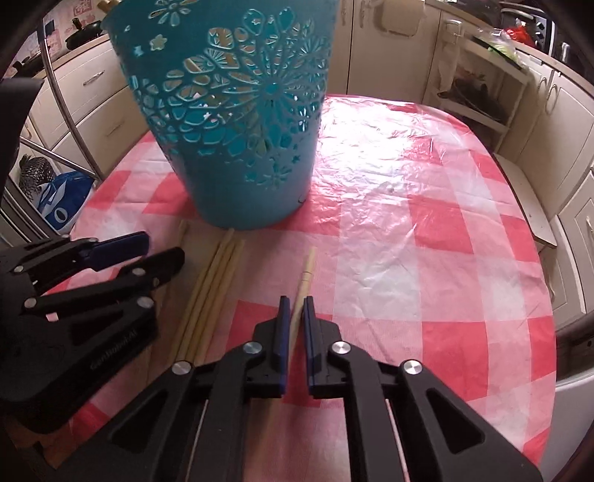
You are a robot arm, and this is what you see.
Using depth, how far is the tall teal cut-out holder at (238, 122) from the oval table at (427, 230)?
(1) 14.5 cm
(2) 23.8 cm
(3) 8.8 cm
(1)
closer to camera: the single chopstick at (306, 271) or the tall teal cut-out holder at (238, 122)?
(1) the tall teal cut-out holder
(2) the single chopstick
(1)
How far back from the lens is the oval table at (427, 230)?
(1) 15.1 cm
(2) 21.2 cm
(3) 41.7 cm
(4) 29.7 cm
(1)
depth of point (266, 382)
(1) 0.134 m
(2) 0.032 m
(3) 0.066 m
(3)
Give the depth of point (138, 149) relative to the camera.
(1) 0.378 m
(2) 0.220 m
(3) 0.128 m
(2)
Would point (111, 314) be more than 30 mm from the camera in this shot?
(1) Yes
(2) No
(1)
